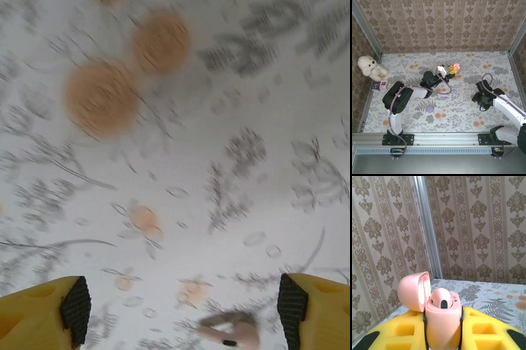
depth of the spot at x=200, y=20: 142 mm
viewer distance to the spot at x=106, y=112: 161 mm
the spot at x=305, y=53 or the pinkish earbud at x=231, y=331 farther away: the pinkish earbud at x=231, y=331
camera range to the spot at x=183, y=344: 183 mm
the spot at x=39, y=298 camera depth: 76 mm
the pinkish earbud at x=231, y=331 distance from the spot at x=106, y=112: 135 mm
